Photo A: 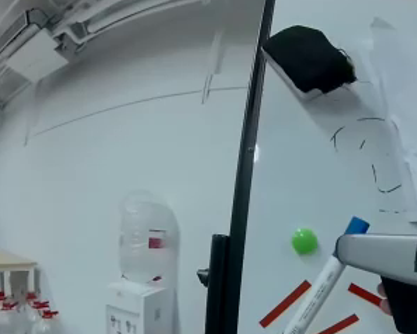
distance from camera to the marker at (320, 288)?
0.13 meters
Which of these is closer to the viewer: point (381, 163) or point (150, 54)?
point (381, 163)
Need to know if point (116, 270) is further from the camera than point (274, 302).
yes
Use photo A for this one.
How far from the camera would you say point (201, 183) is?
1.28 meters
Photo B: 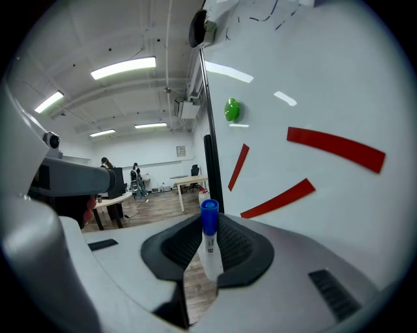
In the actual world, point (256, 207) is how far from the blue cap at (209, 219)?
0.05 meters
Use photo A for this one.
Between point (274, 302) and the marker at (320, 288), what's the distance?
0.10 meters
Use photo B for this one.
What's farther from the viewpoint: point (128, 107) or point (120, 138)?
point (120, 138)
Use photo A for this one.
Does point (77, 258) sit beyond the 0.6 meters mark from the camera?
yes
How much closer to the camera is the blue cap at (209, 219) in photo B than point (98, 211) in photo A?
1.50 meters
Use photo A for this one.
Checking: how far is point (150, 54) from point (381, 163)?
2.21 meters
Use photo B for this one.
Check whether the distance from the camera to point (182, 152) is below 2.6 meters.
no
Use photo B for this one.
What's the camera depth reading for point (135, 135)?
3.87 meters
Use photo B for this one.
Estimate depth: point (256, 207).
0.10 meters
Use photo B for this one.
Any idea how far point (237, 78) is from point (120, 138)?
5.66 meters
